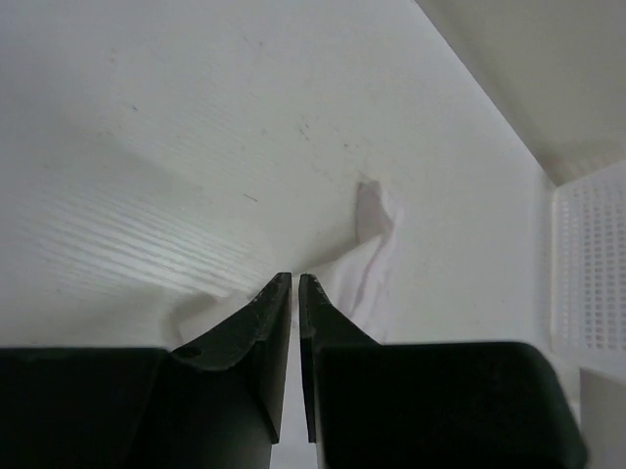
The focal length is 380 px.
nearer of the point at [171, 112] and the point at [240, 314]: The point at [240, 314].
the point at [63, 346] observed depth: 16 centimeters.
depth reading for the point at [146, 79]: 19 centimeters.
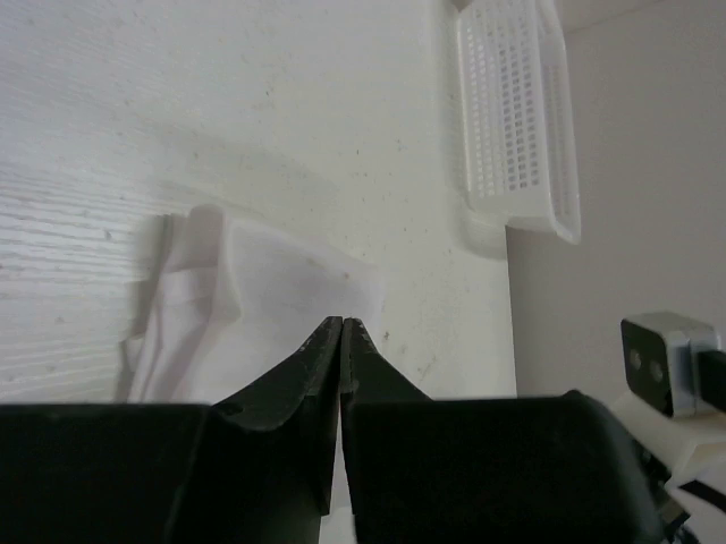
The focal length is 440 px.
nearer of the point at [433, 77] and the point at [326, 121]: The point at [326, 121].
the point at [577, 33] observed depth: 69 centimeters.
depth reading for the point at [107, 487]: 3 centimeters.
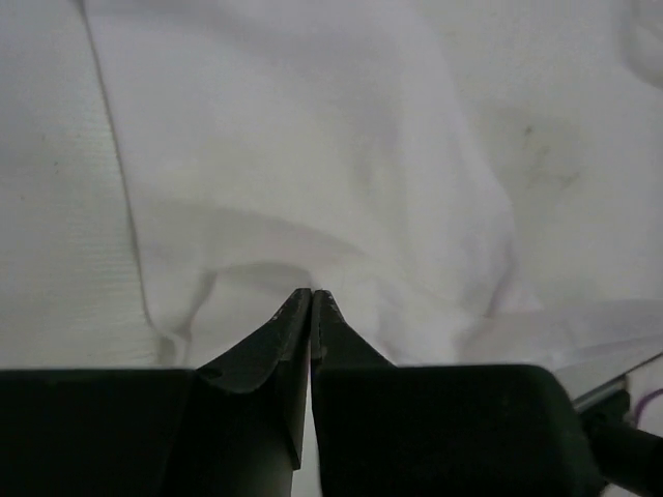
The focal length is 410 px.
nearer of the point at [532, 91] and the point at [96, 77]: The point at [96, 77].
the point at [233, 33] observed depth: 20 centimeters.
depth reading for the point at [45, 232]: 16 centimeters.
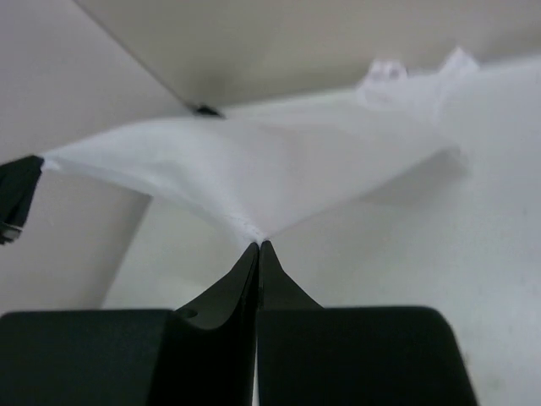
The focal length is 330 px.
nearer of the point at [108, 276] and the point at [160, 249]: The point at [160, 249].
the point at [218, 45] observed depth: 71 centimeters.
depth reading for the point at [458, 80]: 51 centimeters.
